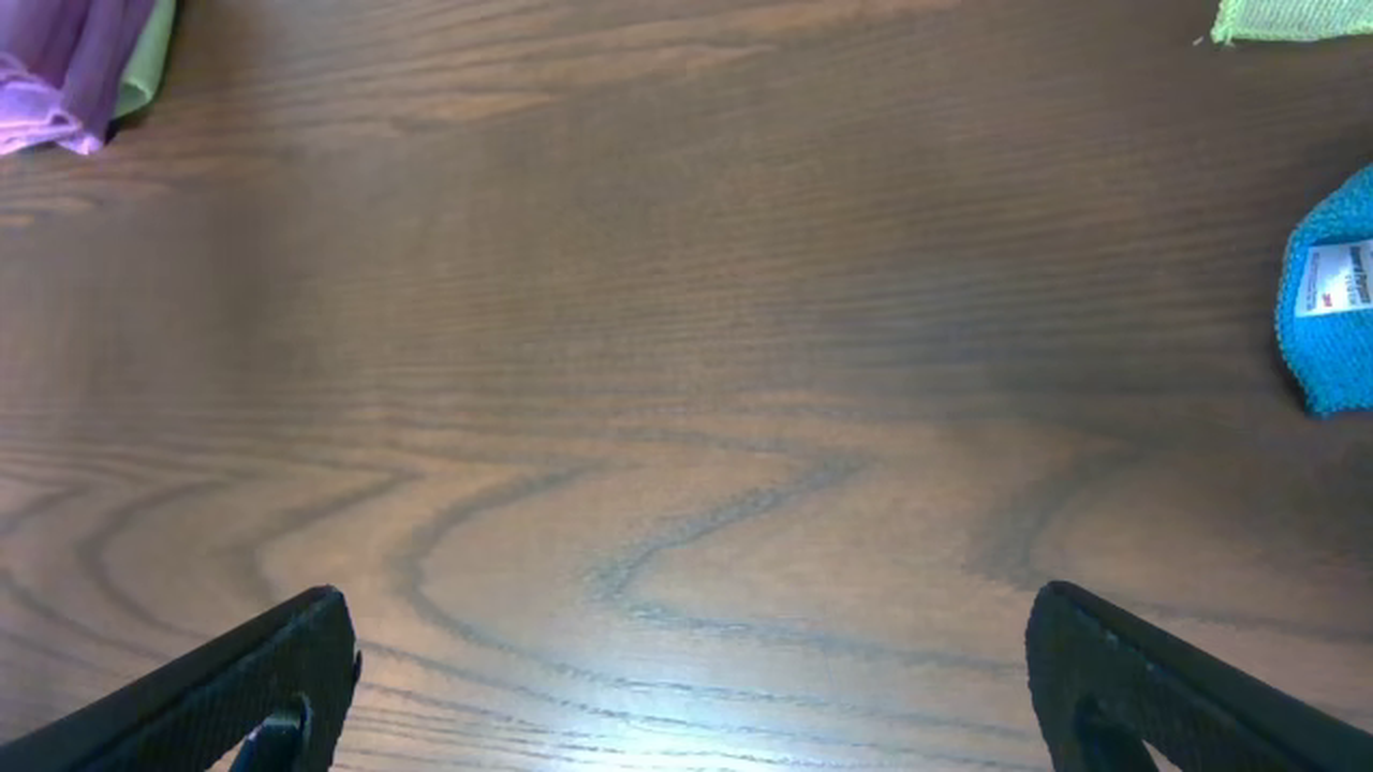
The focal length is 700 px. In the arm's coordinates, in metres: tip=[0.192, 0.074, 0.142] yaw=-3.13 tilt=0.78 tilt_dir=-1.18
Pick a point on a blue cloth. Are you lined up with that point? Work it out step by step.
Blue cloth: pixel (1322, 342)
Going straight down, the gripper lands at: (839, 607)
Offset right in the picture ~ 0.146 m
Offset up in the picture ~ 0.076 m
Picture right, in the arm's axes = (cos(yaw), sin(yaw)) = (cos(-3.13), sin(-3.13)) = (-1.000, -0.012)
Picture up, in the arm's axes = (-sin(yaw), cos(yaw)) = (0.012, -1.000)
Move = offset right * picture right + offset up * picture up = 0.146 * (-1.000, -0.012) + 0.076 * (0.012, -1.000) = (-0.145, -0.078) m
Goal = tip + move = (0.192, 0.074) + (-0.145, -0.078) = (0.047, -0.004) m
Distance to move = sqrt((-0.145)**2 + (-0.078)**2) = 0.165 m
Lined up (within 0.02 m)? 0.165 >= 0.02, so no
